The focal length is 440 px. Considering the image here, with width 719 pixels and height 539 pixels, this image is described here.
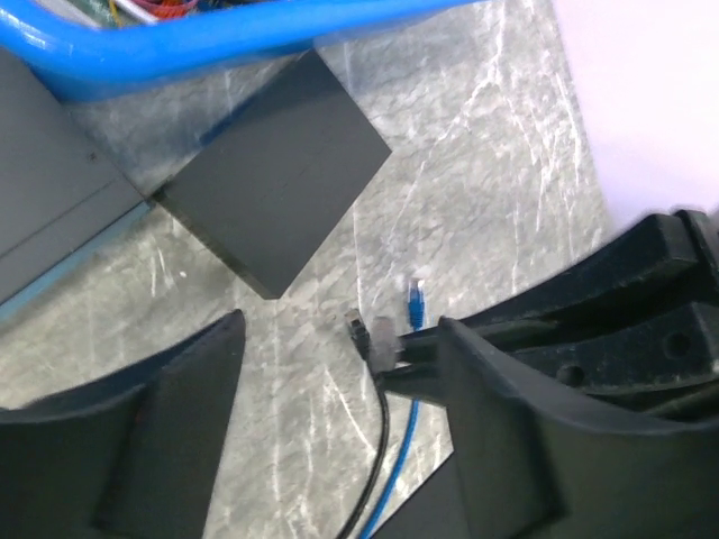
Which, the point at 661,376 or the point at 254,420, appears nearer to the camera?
the point at 661,376

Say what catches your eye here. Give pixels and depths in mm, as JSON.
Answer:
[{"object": "switch", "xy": [276, 191], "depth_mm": 296}, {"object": "bench", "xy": [483, 146], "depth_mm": 476}]

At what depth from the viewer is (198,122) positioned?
0.29 meters

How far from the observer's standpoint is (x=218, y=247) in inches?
10.96

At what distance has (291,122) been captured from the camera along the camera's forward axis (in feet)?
1.01

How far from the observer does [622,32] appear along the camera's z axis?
564 mm

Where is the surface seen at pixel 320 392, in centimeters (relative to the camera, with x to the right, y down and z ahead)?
(-2.8, 9.2, 33.7)

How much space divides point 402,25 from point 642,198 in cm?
44.2

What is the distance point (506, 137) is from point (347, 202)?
0.877 ft

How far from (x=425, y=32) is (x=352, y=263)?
0.824ft

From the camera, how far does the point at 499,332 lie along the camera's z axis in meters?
0.18

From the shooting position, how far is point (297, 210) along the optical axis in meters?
0.30

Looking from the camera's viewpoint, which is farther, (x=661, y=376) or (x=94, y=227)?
(x=94, y=227)

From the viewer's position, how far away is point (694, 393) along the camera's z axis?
0.425 feet

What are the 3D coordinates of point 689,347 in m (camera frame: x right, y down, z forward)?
(0.094, 0.021, 0.124)

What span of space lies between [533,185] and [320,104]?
1.038 ft

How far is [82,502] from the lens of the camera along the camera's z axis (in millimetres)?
65

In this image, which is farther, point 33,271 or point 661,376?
point 33,271
